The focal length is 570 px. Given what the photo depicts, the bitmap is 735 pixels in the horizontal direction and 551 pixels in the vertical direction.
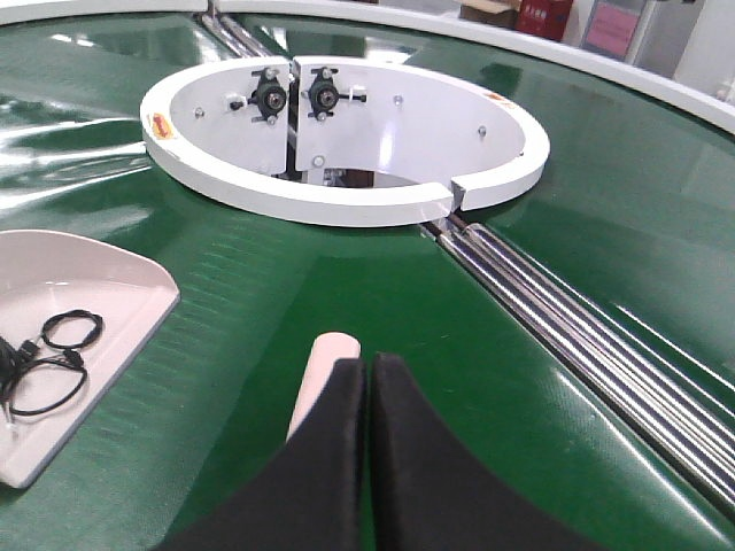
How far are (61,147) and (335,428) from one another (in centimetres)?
81.6

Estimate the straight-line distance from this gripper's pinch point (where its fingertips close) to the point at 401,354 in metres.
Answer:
0.412

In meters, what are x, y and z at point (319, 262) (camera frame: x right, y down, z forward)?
(-0.054, 0.007, 0.629)

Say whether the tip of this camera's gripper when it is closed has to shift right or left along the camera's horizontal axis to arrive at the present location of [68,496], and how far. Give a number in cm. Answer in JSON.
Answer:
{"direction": "left", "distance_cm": 19.8}

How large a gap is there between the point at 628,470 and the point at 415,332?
0.694 ft

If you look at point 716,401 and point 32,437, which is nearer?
point 32,437

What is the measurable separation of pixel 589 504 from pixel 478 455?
0.277 ft

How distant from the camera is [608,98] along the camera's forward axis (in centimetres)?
129.8

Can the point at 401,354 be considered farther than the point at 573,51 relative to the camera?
No

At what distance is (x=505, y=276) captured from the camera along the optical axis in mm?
654

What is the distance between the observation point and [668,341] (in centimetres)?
58.9

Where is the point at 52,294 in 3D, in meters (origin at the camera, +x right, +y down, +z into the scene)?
(-0.293, 0.036, 0.531)

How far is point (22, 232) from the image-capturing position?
511mm

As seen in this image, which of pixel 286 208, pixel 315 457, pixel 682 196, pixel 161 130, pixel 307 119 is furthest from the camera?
pixel 307 119

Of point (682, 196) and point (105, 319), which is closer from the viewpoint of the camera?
point (105, 319)

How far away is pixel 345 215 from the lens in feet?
2.218

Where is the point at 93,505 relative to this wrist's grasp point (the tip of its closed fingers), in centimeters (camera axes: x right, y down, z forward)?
(-18.0, 13.4, 25.4)

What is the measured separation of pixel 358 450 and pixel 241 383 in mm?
400

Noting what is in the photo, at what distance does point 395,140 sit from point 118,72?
0.540 meters

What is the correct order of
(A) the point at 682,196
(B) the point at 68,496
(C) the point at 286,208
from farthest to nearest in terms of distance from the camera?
(A) the point at 682,196, (C) the point at 286,208, (B) the point at 68,496

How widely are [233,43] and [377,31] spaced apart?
0.439m

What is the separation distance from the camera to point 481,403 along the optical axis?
48.7 cm

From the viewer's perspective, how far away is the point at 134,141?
2.669 ft

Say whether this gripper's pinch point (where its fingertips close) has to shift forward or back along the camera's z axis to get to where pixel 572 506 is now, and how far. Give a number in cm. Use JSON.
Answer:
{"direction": "forward", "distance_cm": 29.5}

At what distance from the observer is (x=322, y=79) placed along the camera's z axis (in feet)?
3.680

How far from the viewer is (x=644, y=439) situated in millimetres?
477

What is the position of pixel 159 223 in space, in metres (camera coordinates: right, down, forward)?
(-0.240, -0.038, 0.653)
